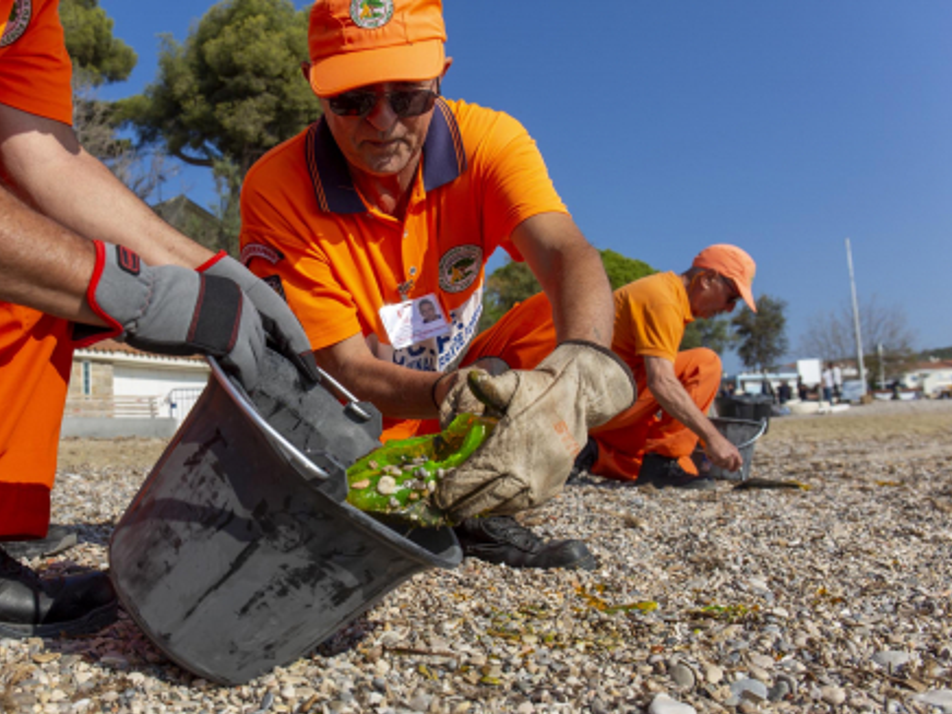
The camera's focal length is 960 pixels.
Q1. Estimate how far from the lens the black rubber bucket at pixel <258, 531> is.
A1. Approx. 84.9 cm

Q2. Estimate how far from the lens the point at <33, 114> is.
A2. Approx. 110.9 cm

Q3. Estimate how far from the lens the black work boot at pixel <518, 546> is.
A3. Approx. 134.9 cm

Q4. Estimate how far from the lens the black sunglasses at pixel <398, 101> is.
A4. Approx. 128.5 cm

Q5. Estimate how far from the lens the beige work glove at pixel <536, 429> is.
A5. Approx. 90.0 cm

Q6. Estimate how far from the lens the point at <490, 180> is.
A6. Approx. 138.4 cm

